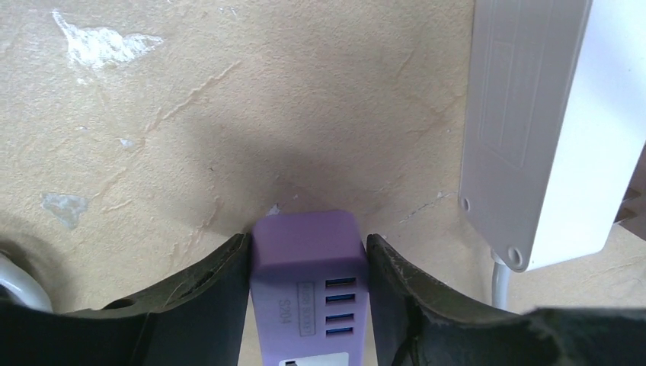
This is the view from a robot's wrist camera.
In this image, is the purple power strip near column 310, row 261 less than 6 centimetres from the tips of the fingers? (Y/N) Y
